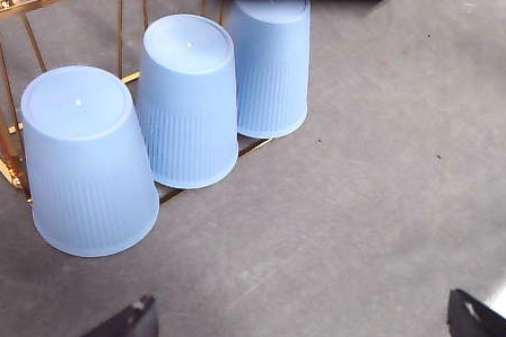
What's the camera depth reading for the blue ribbed cup at (94,191)? Give it in cm. 30.1
how much left or right till im lined up with the blue ribbed cup at (94,191)
Give it in cm. left by 12.4
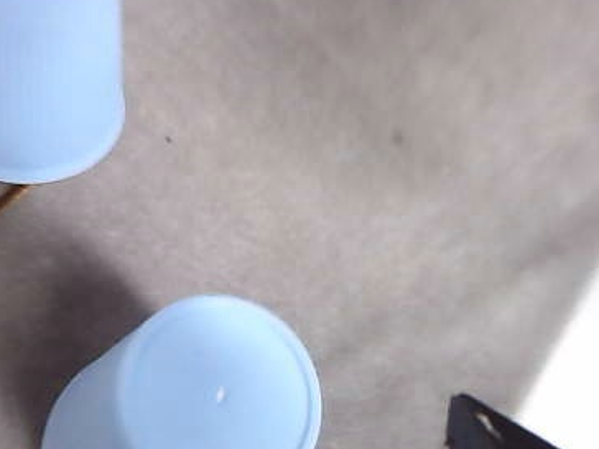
What's the camera depth reading for the blue ribbed cup at (22,37)? Give it in cm. 24.2
how much left or right till im lined up with the blue ribbed cup at (22,37)
Give it in cm. left by 5.5
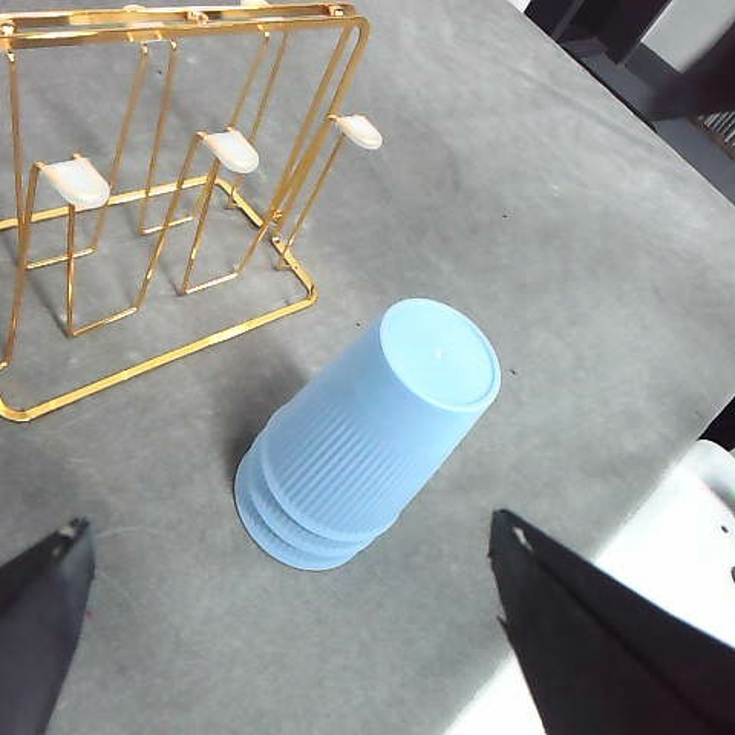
What's the camera depth reading for the blue ribbed cup at (345,455)? Give it in cm. 30.2
how much left or right till im lined up with the blue ribbed cup at (345,455)
Give it in cm. right by 2.2
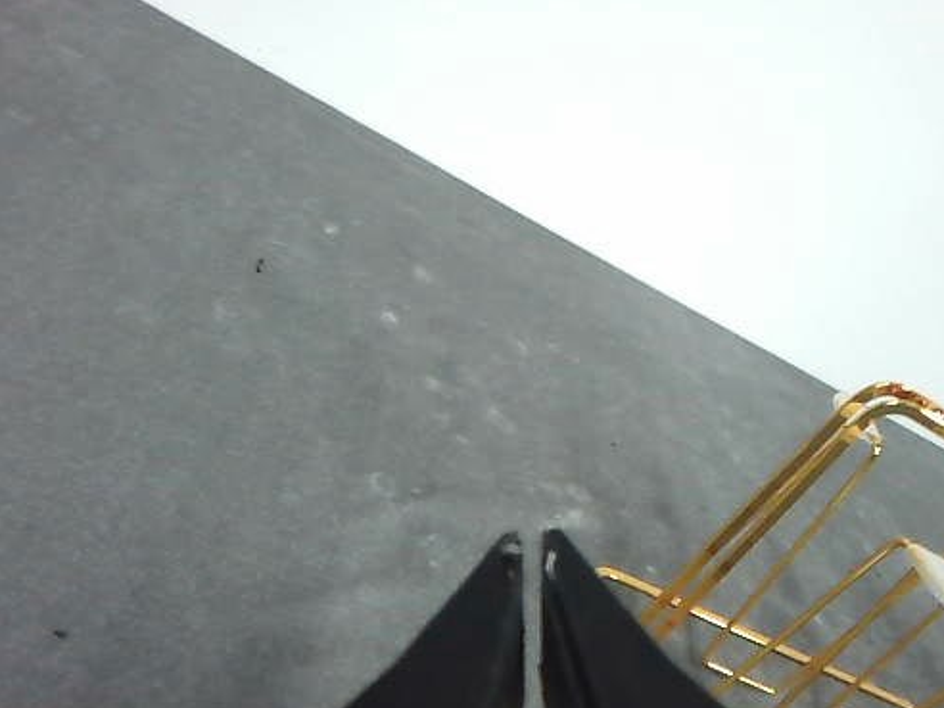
What's the camera depth reading for the white-tipped prong at (943,580)? Give it in cm. 28.4
how much left or right till im lined up with the white-tipped prong at (943,580)
Give it in cm. right by 13.2
